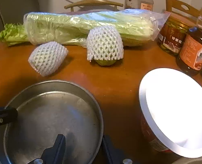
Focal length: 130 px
<question>From the camera, how far is the chili jar seen at 173,36? I need it in metres.</question>
<answer>0.246 m</answer>
<question>Which is further off, point 91,125 or point 63,58?</question>
<answer>point 63,58</answer>
<question>What's the extra depth of point 2,77 beyond the steel pan seen at 53,120? I need it in metres.</question>
<answer>0.062 m</answer>
<question>Estimate the distance between the camera and point 122,63. I need it in metres.</question>
<answer>0.233 m</answer>
<question>Need depth of point 153,74 from the camera. I need it in metres.</question>
<answer>0.136 m</answer>
